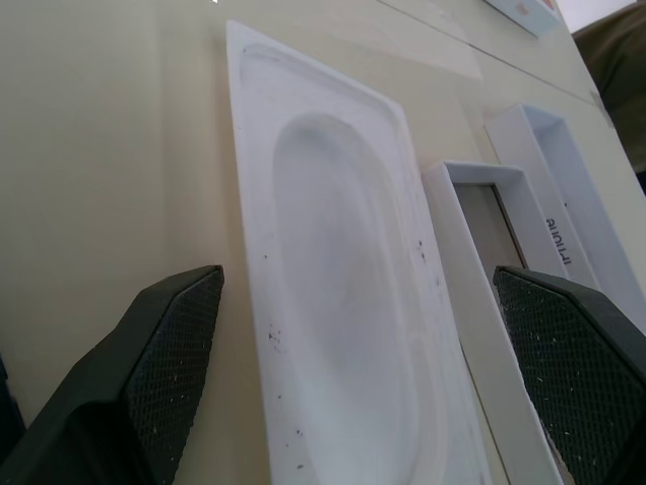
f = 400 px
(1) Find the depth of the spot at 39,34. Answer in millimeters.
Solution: 99 mm
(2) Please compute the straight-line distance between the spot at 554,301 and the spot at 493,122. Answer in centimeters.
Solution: 23.0 cm
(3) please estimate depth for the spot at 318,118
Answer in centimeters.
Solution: 14.6 cm
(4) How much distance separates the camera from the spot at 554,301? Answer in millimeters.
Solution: 76 mm
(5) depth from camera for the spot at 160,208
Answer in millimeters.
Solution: 102 mm
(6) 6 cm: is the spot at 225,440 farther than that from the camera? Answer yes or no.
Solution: yes
